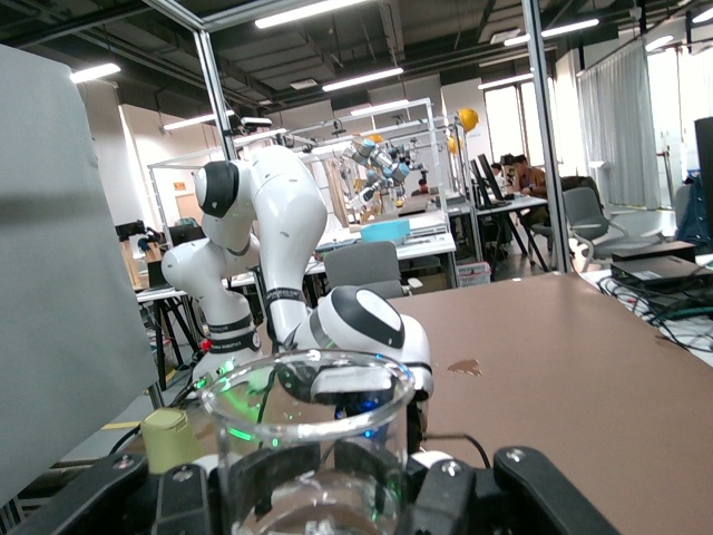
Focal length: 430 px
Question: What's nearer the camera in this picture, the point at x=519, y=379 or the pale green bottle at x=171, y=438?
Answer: pale green bottle at x=171, y=438

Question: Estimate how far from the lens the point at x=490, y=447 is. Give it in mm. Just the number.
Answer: 700

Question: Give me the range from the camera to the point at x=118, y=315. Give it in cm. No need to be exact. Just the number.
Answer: 180

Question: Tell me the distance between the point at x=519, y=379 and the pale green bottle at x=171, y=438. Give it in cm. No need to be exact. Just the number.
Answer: 69

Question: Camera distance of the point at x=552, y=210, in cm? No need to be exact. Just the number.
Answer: 154

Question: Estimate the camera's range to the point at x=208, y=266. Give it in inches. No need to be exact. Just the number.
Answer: 39

